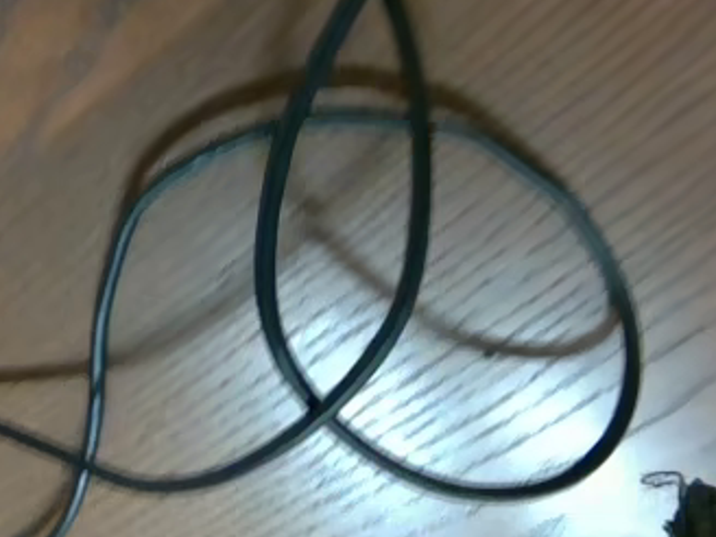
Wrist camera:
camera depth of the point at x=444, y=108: 17.4 centimetres
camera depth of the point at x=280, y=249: 18.7 centimetres
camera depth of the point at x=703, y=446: 21.3 centimetres
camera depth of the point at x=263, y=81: 17.0 centimetres
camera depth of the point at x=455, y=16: 16.7 centimetres
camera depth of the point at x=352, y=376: 19.8 centimetres
